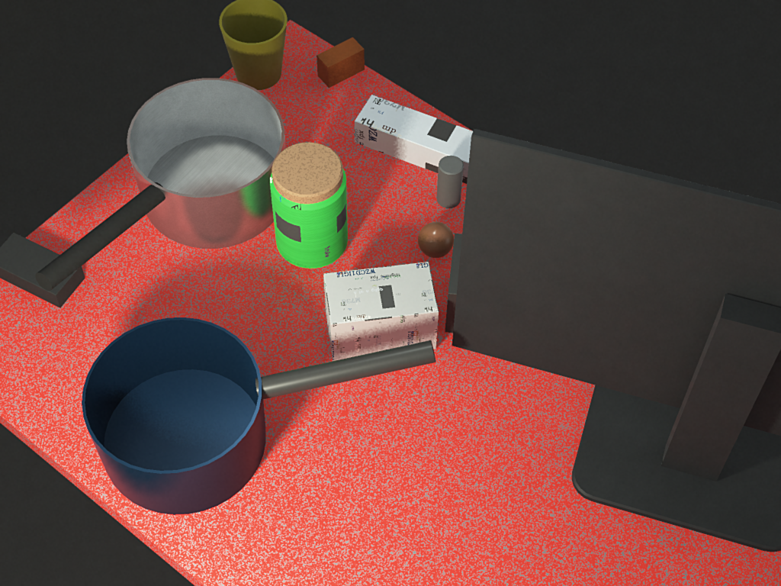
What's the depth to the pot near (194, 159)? 1.53 meters
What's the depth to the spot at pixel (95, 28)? 2.73 meters
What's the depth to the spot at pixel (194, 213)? 1.40 meters
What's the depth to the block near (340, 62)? 1.57 meters
